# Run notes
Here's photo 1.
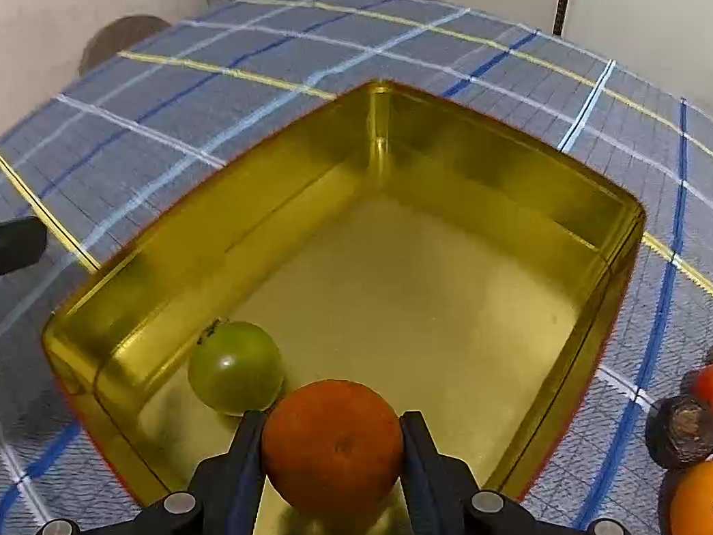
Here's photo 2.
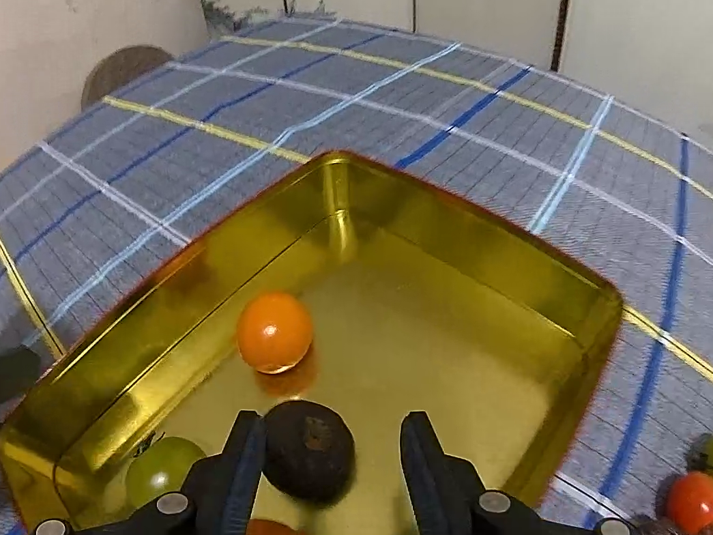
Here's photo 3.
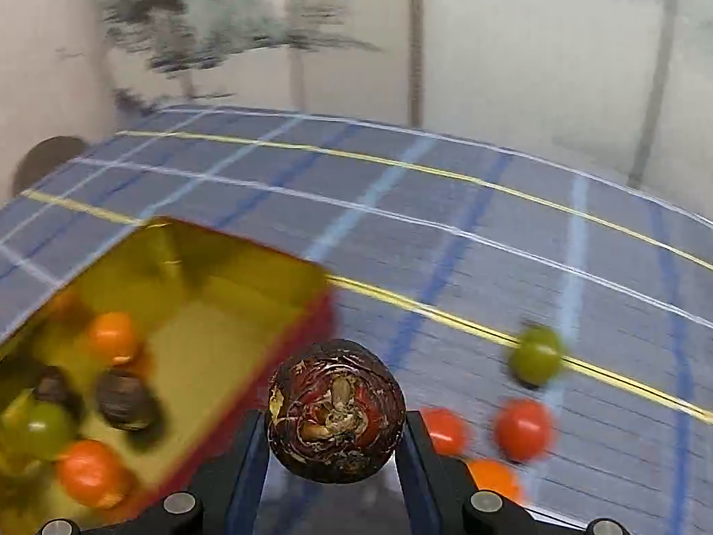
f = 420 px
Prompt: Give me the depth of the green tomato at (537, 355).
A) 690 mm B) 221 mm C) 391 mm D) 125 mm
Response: B

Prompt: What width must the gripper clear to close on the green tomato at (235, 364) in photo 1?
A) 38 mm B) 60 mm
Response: A

